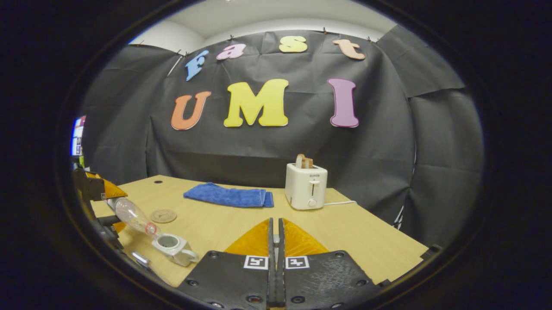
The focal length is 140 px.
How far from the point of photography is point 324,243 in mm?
282

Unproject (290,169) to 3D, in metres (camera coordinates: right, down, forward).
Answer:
(0.070, 0.005, 0.561)

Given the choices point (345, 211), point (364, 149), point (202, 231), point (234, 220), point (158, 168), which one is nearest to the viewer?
point (202, 231)

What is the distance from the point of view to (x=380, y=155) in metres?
0.572

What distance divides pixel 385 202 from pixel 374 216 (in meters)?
0.335

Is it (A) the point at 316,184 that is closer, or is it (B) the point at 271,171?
(A) the point at 316,184

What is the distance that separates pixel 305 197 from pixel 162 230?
0.473 m

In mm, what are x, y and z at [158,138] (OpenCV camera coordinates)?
(-843, -244, 766)

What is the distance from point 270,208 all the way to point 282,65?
83.8 centimetres

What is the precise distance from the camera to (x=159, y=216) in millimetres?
311

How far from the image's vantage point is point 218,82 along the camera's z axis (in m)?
0.697

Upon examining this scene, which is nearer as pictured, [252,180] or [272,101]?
[272,101]

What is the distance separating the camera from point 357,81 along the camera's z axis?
1.678 ft

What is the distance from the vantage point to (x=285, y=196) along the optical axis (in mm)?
633

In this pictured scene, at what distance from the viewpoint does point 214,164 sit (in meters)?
0.754

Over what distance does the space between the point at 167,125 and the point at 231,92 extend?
0.525 metres

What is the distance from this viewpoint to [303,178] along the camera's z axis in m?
0.461

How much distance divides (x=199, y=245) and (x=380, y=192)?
0.830 meters

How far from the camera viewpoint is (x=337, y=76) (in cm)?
53.9

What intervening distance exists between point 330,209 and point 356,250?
0.257 meters

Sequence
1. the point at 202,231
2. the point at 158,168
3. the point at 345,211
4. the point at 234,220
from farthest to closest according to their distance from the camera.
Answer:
the point at 158,168
the point at 345,211
the point at 234,220
the point at 202,231

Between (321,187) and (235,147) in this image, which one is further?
(235,147)

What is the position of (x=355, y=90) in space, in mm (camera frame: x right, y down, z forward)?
(423, -450, 529)
